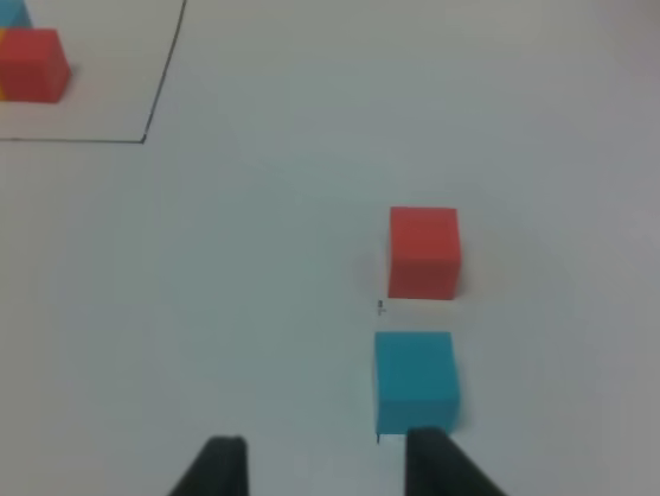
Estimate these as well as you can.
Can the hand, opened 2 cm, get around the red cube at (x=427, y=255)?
no
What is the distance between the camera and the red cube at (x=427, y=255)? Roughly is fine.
The red cube at (x=427, y=255) has a depth from the camera of 41 cm.
